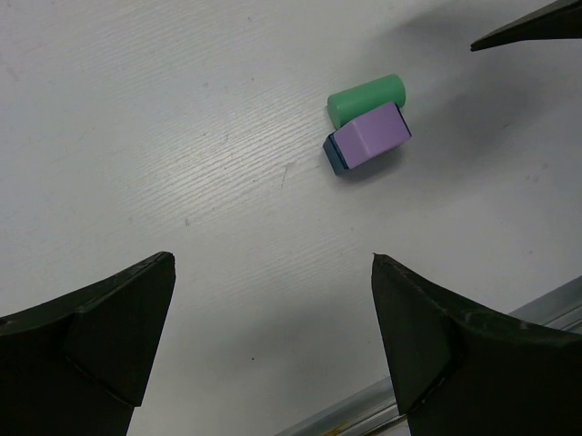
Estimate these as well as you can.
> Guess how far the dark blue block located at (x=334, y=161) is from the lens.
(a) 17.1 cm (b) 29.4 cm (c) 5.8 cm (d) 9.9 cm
b
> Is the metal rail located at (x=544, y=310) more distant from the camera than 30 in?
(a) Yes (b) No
b
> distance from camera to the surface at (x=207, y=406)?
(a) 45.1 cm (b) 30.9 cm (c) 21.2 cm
b
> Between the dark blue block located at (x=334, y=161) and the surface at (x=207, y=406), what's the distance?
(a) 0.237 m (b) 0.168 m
a
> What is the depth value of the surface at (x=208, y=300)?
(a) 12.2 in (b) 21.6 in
a
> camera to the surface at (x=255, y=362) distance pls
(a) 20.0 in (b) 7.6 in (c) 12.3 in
c
